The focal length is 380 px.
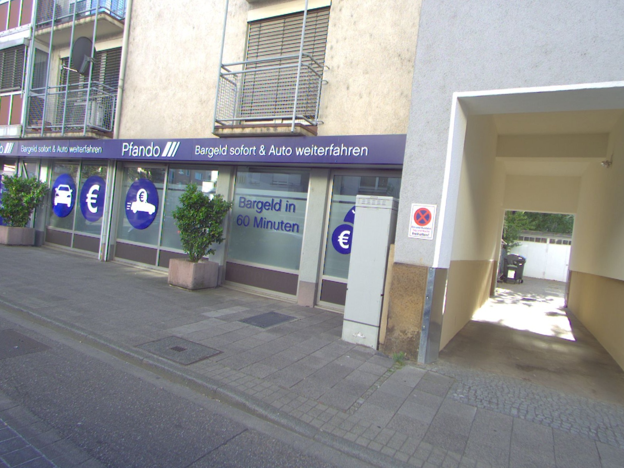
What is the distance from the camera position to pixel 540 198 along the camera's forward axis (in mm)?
12872

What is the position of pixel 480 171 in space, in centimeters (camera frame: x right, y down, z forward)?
(303, -109, 689)

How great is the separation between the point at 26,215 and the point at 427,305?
11.6 meters

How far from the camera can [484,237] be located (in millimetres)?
8868

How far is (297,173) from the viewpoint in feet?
27.3

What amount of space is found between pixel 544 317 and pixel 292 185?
7.23 metres

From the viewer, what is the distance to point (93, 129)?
9.77 metres

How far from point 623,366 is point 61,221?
46.0ft

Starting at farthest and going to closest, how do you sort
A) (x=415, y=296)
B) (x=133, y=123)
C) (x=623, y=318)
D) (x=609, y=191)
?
(x=133, y=123) → (x=609, y=191) → (x=623, y=318) → (x=415, y=296)

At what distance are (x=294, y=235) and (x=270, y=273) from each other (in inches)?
34.7

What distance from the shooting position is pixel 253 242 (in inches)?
336

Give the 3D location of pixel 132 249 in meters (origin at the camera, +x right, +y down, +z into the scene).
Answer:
(-4.36, 0.37, 9.47)

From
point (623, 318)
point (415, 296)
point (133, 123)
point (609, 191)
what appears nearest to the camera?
point (415, 296)

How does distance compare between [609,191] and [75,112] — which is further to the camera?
[75,112]

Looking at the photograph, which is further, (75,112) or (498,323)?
(75,112)

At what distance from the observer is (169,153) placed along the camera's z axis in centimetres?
823

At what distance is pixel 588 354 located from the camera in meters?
6.05

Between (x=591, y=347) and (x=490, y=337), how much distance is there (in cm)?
188

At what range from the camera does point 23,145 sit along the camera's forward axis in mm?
11114

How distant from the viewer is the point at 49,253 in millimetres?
10347

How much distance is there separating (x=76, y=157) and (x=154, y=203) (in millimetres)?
2560

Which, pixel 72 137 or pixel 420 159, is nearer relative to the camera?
pixel 420 159

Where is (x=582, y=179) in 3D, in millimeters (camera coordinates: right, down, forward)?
(8734, -1693, 12288)
